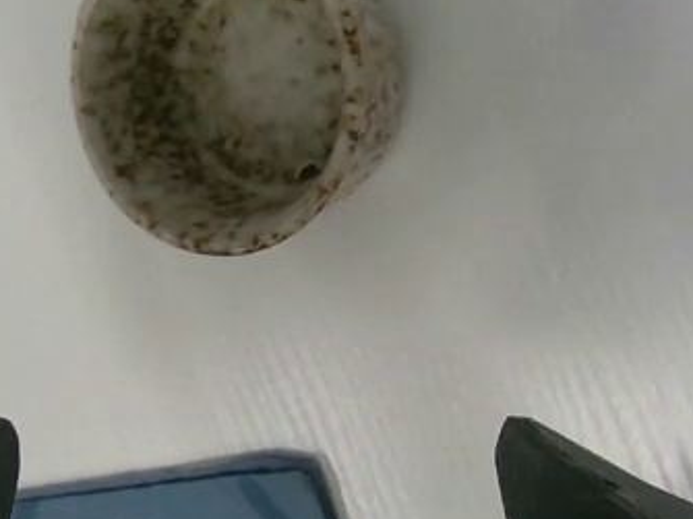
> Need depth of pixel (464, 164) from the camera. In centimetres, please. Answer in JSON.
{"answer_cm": 19.5}
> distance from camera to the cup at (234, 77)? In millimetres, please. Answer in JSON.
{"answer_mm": 203}
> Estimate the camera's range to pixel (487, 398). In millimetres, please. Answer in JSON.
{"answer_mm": 204}
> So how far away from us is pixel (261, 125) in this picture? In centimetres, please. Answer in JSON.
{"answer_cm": 20.3}
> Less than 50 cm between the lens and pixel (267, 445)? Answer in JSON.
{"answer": true}
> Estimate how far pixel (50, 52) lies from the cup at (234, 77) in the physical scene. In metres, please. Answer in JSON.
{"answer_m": 0.067}
